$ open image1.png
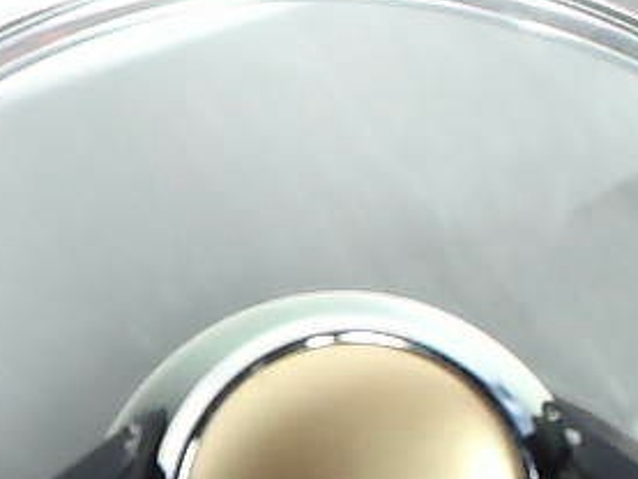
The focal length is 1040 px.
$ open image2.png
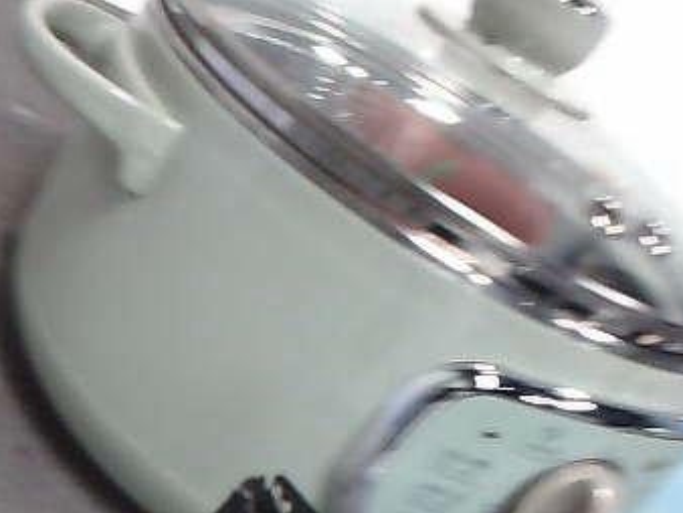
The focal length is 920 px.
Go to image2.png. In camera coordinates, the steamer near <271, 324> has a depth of two hundred forty-five millimetres.
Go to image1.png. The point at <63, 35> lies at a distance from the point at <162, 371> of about one hundred nine millimetres.
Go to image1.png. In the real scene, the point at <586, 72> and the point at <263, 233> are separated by two hundred thirty-nine millimetres, point to point.
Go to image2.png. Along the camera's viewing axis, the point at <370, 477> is two hundred fifty-one millimetres out.
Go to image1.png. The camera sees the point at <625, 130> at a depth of six hundred thirty-eight millimetres.
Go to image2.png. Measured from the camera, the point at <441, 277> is two hundred thirty millimetres away.
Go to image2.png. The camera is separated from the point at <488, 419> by two hundred forty-seven millimetres.
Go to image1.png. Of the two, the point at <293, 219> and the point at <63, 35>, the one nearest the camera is the point at <63, 35>.
